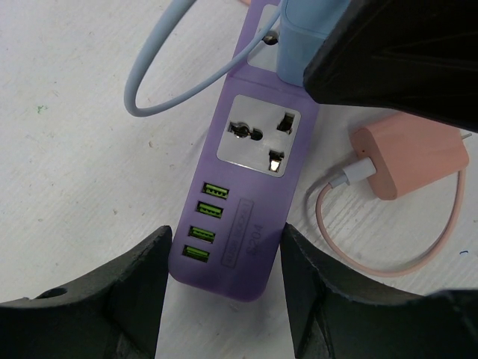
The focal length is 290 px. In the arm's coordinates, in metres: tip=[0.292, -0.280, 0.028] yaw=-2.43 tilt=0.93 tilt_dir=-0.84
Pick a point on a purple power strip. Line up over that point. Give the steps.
Purple power strip: pixel (234, 271)
Where the gripper would land: (227, 230)
Offset right in the image: about 0.004 m
Offset up in the image: about -0.018 m
Image right, in the arm's axes = (cos(yaw), sin(yaw)) = (cos(-2.43), sin(-2.43)) = (-0.757, -0.653)
Image up, in the arm's axes = (-sin(yaw), cos(yaw)) = (0.653, -0.757)
Move = offset right * image right + offset up * image up = 0.004 * (-0.757, -0.653) + (-0.018) * (0.653, -0.757) = (-0.015, 0.011) m
New position = tip + move = (0.292, -0.280) + (-0.015, 0.011) = (0.277, -0.269) m
Distance to move = sqrt((-0.015)^2 + 0.011^2) = 0.019 m
Lined up to begin with (within 0.02 m)? 0.019 < 0.02, so yes
